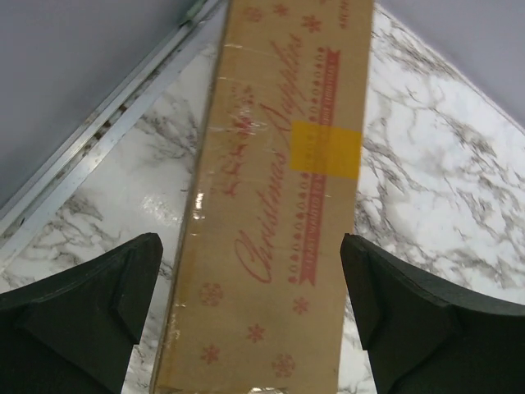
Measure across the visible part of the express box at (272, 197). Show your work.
True size ≈ 13.4 cm
Opposite edges: (191, 190), (353, 204)
Apparent size = √((353 − 191)² + (204 − 190)²) = 163 px
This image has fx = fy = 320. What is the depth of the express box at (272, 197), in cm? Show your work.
Distance = focal length × true size / apparent size = 320 × 13.4 / 163 = 26.3 cm
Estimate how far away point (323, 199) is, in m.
0.267
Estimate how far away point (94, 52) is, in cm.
32.2
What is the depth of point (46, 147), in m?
0.348
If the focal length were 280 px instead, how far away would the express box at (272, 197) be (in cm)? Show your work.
Distance = focal length × true size / apparent size = 280 × 13.4 / 163 = 23.0 cm
